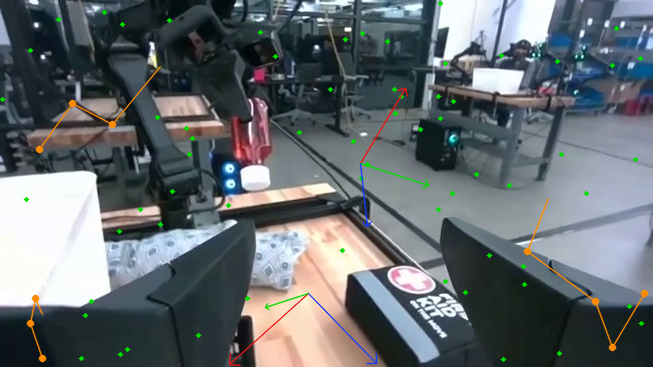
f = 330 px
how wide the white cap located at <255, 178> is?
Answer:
30 mm
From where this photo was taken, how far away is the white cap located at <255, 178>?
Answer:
349 mm
